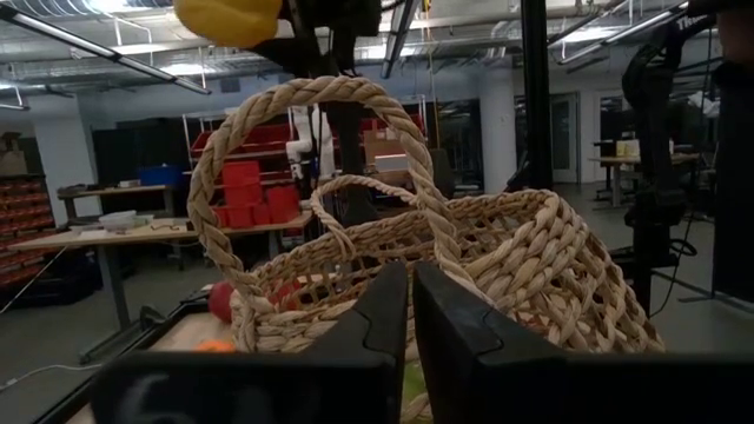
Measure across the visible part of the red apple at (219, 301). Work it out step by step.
Real span ≈ 6.6 cm
Edge pixels: (219, 318), (221, 281)
Apparent span = √((221 − 219)² + (318 − 281)²) = 37 px
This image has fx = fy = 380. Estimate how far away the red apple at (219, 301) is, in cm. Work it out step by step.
Depth = focal length × real span ÷ apparent span = 380 × 6.6 ÷ 37 = 67.8 cm
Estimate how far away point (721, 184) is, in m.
2.26
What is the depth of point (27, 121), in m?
4.46
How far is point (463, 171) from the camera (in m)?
4.61
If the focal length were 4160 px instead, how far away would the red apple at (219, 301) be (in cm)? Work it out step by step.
Depth = focal length × real span ÷ apparent span = 4160 × 6.6 ÷ 37 = 742.1 cm
